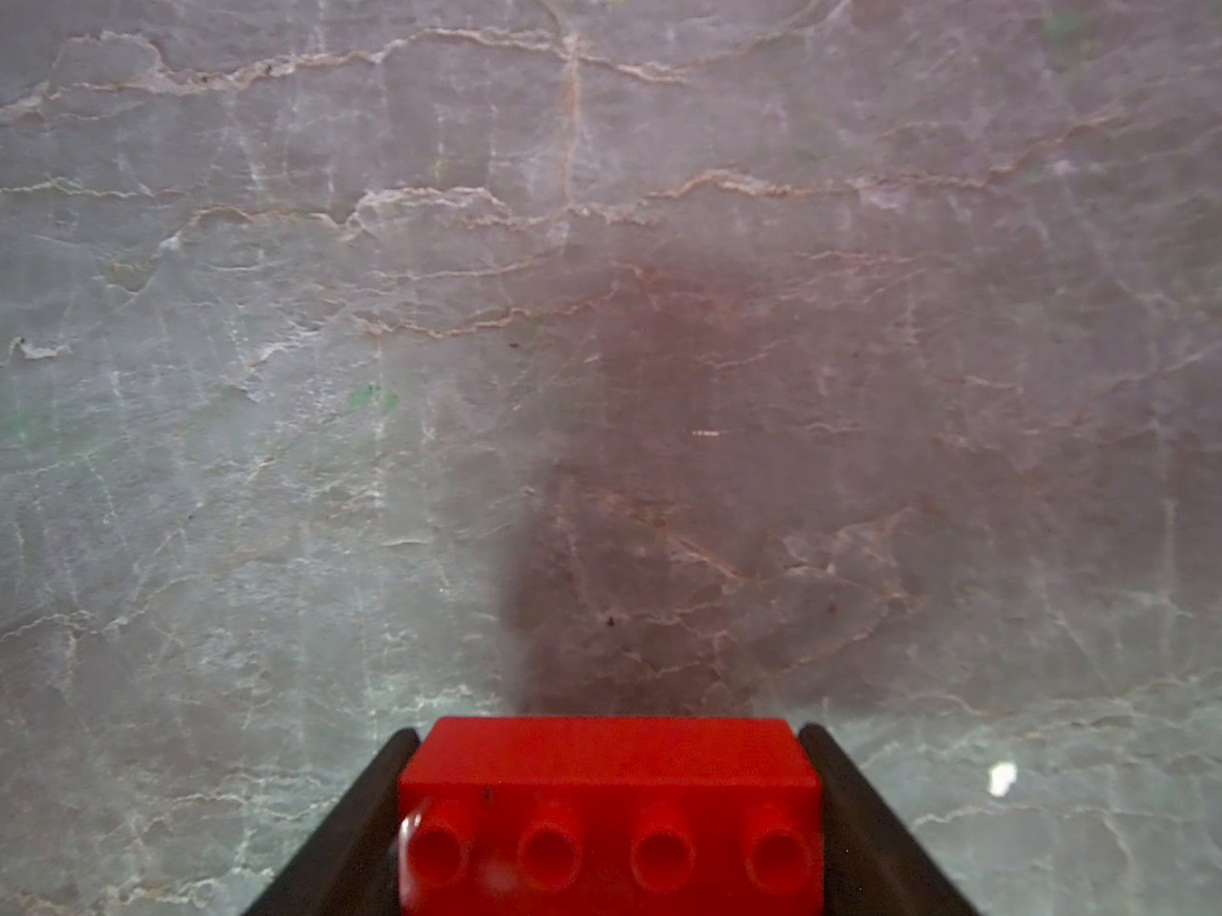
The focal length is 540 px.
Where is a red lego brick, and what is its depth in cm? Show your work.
Position in the image: (585, 832)
Edges: (400, 832), (820, 832)
Size in the image = 820 - 400 = 420 px
Physical size ~ 5.9 cm
Depth = focal length * physical size / size in the image = 540 * 5.9 / 420 = 7.6 cm
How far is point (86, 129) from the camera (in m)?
0.14
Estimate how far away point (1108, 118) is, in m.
0.13
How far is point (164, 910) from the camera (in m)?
0.13
